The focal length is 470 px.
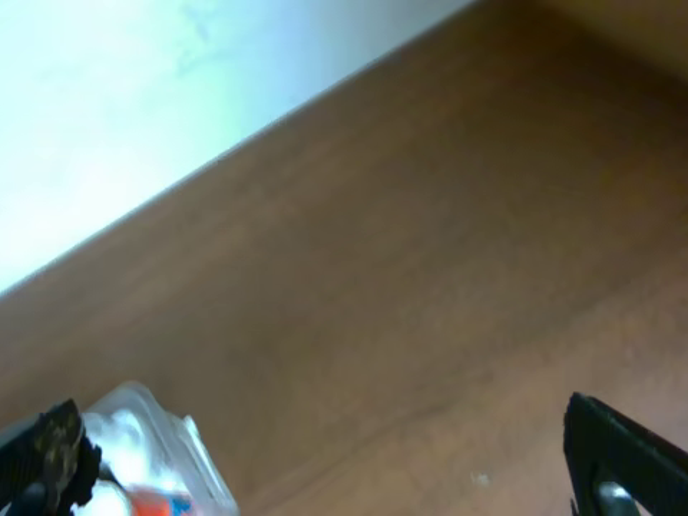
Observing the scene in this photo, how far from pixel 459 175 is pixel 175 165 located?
1.168 ft

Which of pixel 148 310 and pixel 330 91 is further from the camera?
pixel 330 91

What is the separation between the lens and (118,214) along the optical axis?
1.957 feet

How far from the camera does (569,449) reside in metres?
0.092

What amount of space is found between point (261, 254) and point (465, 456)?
29.1 centimetres

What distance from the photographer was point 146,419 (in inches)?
13.98

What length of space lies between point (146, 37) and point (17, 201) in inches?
9.46

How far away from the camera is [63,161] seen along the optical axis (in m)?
0.503

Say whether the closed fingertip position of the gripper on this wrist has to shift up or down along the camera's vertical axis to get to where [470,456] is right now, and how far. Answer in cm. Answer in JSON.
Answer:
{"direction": "down", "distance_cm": 12.9}

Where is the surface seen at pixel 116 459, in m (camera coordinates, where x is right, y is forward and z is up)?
(-0.164, 0.322, -0.146)

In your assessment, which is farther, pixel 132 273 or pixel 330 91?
pixel 330 91

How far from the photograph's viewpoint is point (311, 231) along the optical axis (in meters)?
0.531

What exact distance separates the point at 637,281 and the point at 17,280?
70.8cm

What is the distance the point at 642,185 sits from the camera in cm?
48.5

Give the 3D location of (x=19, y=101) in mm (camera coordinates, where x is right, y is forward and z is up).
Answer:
(-324, 435, 157)

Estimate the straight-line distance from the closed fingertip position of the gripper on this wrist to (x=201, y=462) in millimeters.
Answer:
342

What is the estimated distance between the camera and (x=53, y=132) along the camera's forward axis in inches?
18.73

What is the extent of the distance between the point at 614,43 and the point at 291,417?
0.577m

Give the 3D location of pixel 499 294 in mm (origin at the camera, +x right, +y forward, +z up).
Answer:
(146, 455, -35)

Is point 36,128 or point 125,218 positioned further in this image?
point 125,218

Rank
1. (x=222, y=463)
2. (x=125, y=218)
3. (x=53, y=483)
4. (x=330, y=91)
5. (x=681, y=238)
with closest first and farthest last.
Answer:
(x=53, y=483) < (x=222, y=463) < (x=681, y=238) < (x=125, y=218) < (x=330, y=91)

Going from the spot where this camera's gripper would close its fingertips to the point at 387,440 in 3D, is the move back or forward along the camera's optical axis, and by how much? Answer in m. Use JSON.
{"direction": "forward", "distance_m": 0.313}

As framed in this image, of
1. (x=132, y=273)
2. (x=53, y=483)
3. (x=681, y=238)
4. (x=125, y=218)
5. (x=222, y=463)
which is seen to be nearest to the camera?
(x=53, y=483)

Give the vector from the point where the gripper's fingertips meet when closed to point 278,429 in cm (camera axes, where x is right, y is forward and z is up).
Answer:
(-5.3, 33.3, -12.4)

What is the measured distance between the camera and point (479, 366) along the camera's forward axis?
42.5 cm

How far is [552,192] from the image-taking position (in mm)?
499

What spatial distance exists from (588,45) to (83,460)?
0.688m
